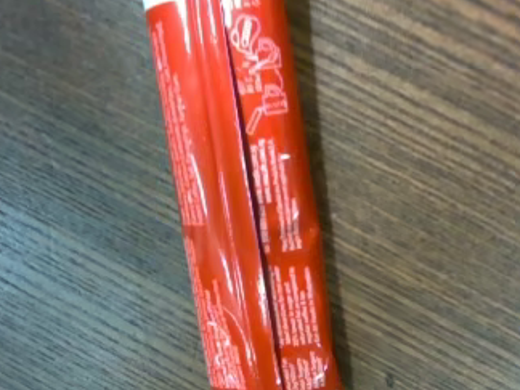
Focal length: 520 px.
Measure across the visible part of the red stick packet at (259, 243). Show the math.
Physical span ≈ 2.9 cm
Opposite edges: (186, 256), (319, 233)
Span in the image = √((319 − 186)² + (256 − 233)²) = 135 px
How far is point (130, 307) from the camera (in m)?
0.12
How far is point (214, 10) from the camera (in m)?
0.10
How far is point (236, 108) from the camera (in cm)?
10.0
